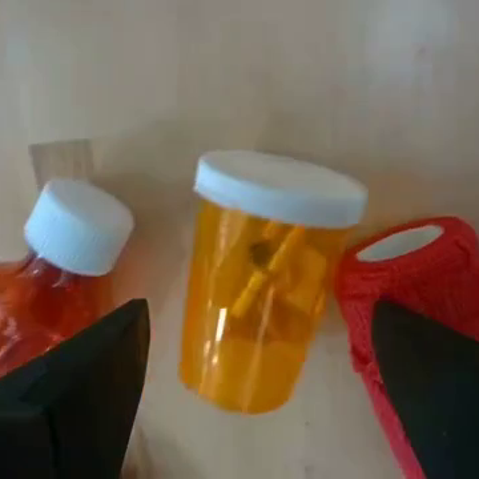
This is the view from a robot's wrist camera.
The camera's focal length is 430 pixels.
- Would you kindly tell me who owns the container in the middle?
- I'm afraid the photo doesn't show who owns the container, so I can't tell.
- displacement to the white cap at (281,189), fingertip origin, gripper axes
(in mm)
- Right by 4 millimeters, then up by 32 millimeters, then forward by 5 millimeters.
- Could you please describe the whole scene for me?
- An orange see-through container with a white lid is in the middle of a pale surface, with some yellowish pieces visible inside it. To its left is a red bottle with a white cap, and to its right is a red fabric-like object with a pale oval at its top. Two dark gripper fingers reach in from the lower corners.
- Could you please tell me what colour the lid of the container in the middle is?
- The lid of the container in the middle is white.
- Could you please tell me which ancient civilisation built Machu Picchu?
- The Inca.
